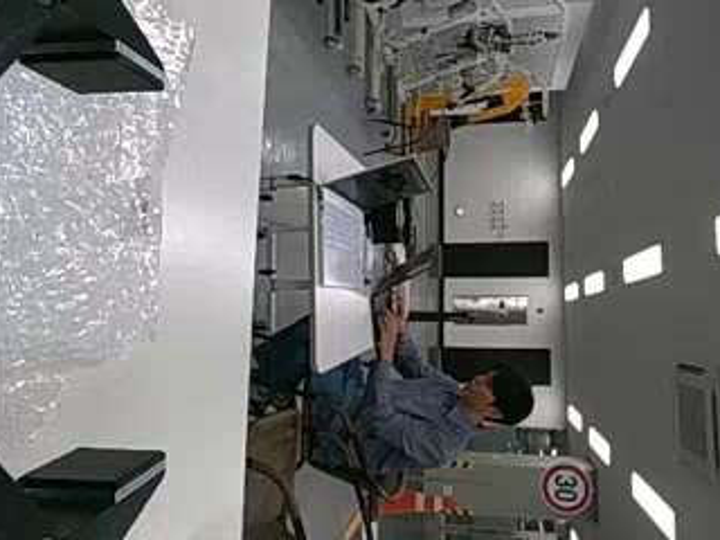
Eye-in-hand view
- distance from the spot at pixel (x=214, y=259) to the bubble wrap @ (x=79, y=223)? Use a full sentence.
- In the real scene, the spot at pixel (x=214, y=259) and the bubble wrap @ (x=79, y=223) are separated by 20.5 cm, point to point.
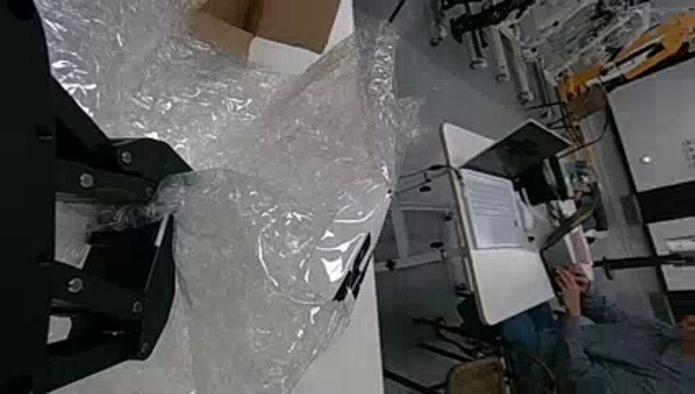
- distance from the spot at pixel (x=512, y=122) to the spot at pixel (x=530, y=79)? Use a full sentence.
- In the real scene, the spot at pixel (x=512, y=122) and the spot at pixel (x=530, y=79) are separated by 117.7 cm, point to point.
